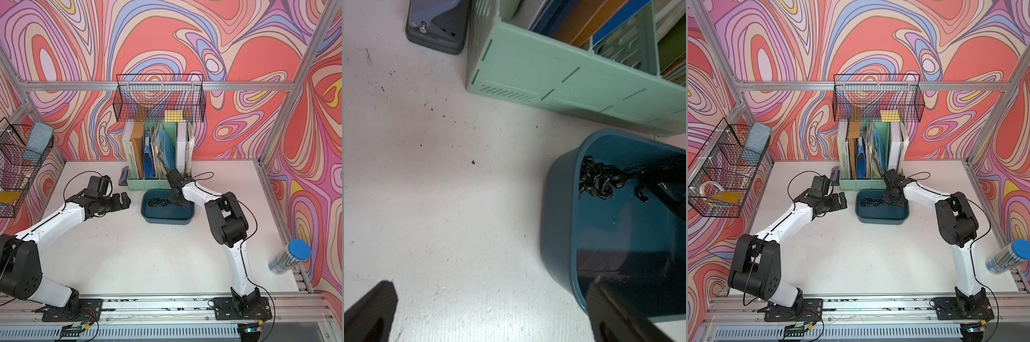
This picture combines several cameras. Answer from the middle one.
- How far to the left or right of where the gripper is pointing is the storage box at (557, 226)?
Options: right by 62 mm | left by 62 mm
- right by 62 mm
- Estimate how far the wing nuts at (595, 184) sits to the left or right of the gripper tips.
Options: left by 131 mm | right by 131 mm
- right by 131 mm
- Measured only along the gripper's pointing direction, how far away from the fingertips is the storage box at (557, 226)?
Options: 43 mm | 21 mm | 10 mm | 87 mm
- 87 mm
